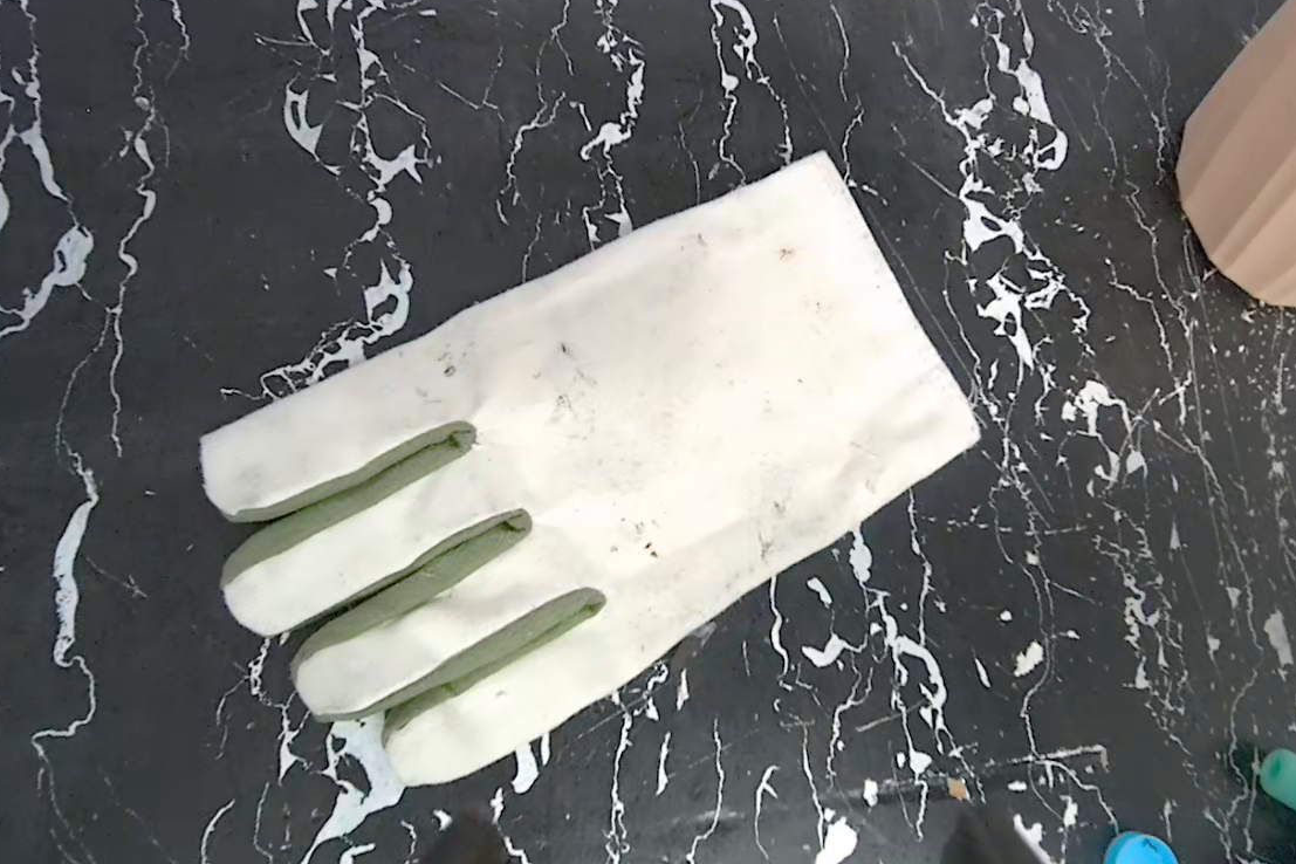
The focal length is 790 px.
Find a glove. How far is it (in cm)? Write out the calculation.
Location: (610, 452)
Edges: (277, 634), (918, 321)
Size in pixels = sqrt((918 - 277)**2 + (634 - 321)**2) = 713 px
Physical size ~ 24.9 cm
Distance from the camera = focal length * physical size / size in pixels = 790 * 24.9 / 713 = 27.6 cm
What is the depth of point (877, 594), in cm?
29.7
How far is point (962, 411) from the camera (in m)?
0.310
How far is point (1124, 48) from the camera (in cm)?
37.5
